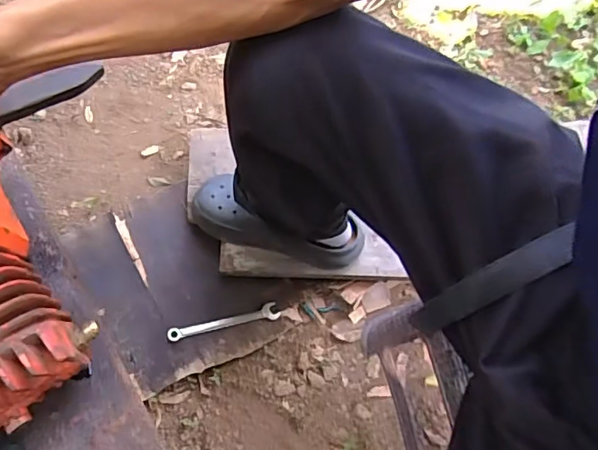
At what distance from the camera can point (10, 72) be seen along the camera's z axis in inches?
12.34

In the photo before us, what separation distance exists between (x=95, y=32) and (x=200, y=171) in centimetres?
62.3

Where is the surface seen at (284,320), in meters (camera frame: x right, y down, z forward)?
(-0.031, 0.157, 0.902)

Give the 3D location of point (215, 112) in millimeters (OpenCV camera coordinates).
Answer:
(-174, -233, 1056)

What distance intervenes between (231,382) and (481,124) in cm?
59.2

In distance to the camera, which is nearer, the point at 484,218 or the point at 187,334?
the point at 484,218

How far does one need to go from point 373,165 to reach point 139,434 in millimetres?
287

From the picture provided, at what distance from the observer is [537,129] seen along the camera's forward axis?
44.3 cm

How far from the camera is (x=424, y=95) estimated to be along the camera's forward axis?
1.373 ft

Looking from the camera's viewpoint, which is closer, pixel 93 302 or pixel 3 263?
pixel 3 263

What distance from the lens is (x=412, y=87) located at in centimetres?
41.5

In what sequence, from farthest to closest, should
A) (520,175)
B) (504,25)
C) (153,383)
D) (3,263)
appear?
(504,25)
(153,383)
(520,175)
(3,263)

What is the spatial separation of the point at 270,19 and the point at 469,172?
0.20 meters

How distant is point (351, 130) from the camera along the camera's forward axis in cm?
42.3

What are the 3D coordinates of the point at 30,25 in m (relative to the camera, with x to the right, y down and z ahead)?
(-0.171, -0.127, 0.299)

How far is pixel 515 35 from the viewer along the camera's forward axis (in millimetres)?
1168

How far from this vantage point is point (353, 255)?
33.34 inches

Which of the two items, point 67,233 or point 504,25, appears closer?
point 67,233

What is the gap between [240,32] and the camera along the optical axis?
364 mm

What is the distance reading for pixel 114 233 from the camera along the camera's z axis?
888 millimetres

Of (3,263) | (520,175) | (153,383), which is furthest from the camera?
(153,383)

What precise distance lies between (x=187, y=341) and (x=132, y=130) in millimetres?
452

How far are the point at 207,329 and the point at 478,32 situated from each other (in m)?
0.84
